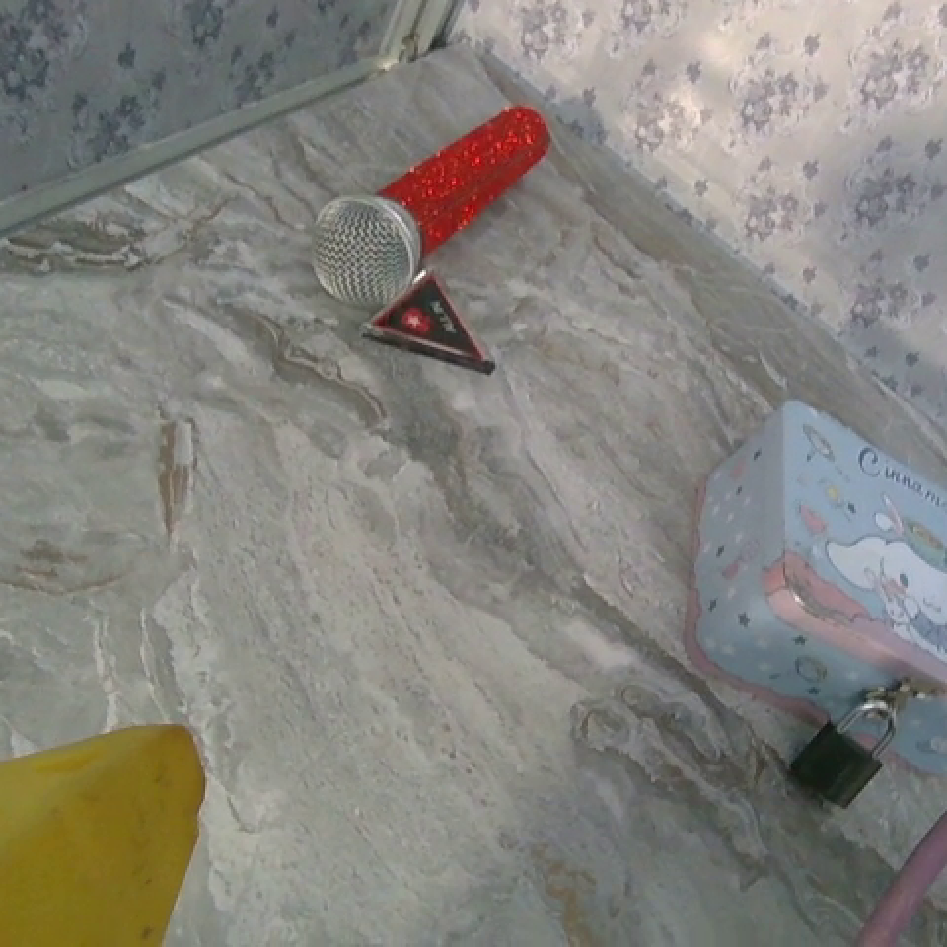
<question>Would pushing the black triangular tag seen at (421, 324) to the left, as seen from the camera, move it toward the padlock?</question>
<answer>No</answer>
<question>If the image were rotated 180 degrees in its own plane, which side of the black triangular tag seen at (421, 324) would the padlock be on, left or right?</question>
<answer>Left</answer>
<question>Calling sorted(objects, key=lambda o: o.y) on pixel coordinates with y pointing down, which is first, the black triangular tag seen at (421, 324) or the padlock?</question>
<answer>The black triangular tag</answer>
<question>In the camera's view, shifting the gripper which way, left or right, would widen the sideways gap to the red glitter toy microphone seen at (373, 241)?</question>
<answer>Right</answer>
